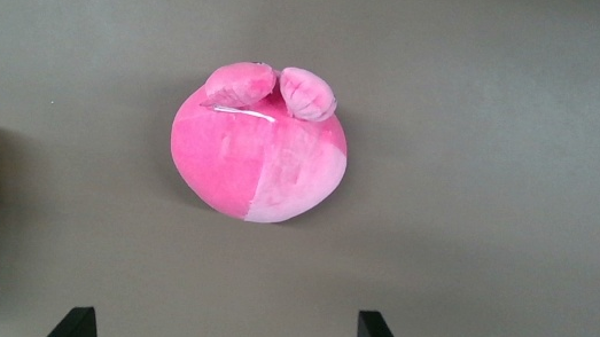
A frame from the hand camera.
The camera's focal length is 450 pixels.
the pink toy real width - 180 mm.
